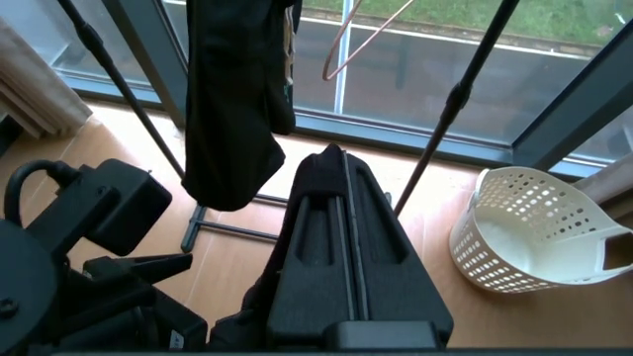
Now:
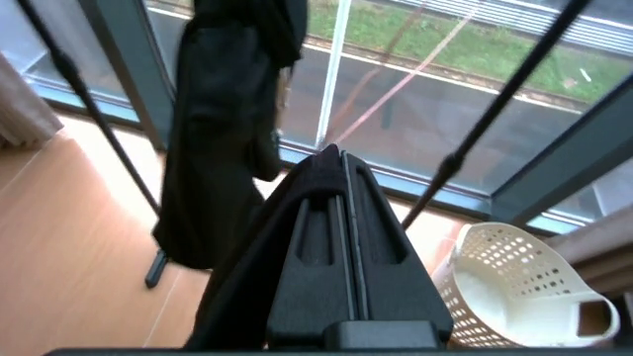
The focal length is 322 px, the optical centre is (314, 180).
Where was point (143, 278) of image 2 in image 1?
[179, 245]
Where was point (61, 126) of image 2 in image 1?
[91, 112]
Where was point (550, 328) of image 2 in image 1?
[575, 266]
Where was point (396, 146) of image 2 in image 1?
[411, 103]
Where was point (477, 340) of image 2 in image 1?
[501, 282]
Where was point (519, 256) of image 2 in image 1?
[542, 200]
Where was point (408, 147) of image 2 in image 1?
[424, 102]
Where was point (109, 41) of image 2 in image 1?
[125, 21]
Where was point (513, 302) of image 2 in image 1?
[538, 246]
